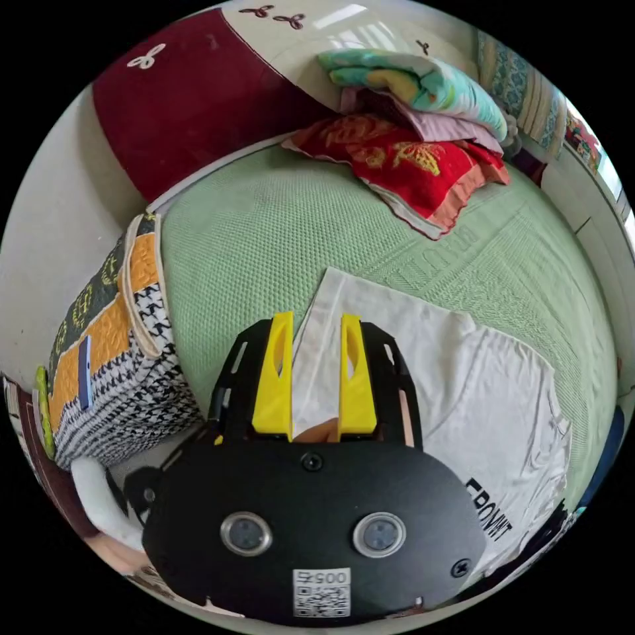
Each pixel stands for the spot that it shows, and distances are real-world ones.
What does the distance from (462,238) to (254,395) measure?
382 mm

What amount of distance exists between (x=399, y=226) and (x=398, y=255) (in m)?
0.064

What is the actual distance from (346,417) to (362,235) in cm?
26.0

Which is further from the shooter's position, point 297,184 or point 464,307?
point 297,184

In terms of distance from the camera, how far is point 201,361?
0.693 feet

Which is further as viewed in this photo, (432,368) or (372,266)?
(372,266)

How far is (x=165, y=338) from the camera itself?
23.4cm

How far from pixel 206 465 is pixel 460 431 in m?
0.240

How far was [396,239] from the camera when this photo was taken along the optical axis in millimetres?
252

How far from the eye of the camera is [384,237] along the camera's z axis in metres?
0.254

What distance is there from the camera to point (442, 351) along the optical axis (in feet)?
0.645

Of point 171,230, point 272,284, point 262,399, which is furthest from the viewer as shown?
point 171,230

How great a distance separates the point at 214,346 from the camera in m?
0.215

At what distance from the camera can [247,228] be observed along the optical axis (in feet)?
0.875

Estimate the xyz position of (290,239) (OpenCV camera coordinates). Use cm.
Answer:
(-4.3, -12.2, 25.7)

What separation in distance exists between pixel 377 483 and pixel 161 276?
0.389m

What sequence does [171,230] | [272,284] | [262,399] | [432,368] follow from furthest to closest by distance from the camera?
[171,230]
[272,284]
[432,368]
[262,399]

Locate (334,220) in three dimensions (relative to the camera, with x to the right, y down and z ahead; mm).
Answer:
(24, -159, 267)

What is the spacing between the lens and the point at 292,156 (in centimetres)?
34.5

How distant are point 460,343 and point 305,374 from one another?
20.0 cm

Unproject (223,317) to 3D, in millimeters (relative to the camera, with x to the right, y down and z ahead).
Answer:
(-124, -6, 224)

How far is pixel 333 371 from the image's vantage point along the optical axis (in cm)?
20.3

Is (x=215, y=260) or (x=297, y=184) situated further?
(x=297, y=184)
